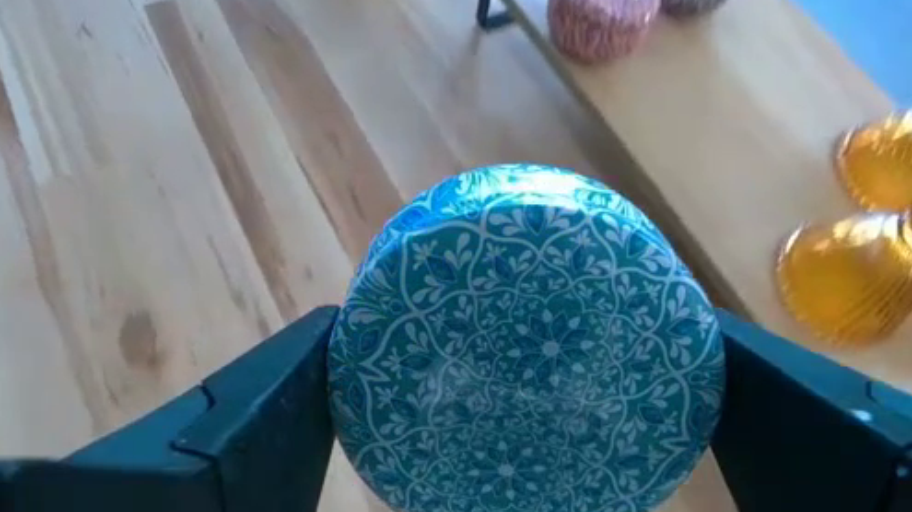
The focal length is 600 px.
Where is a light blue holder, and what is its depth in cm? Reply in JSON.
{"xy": [524, 354], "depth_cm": 8.5}
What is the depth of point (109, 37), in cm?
37.7
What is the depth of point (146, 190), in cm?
33.2
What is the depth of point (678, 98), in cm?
36.4
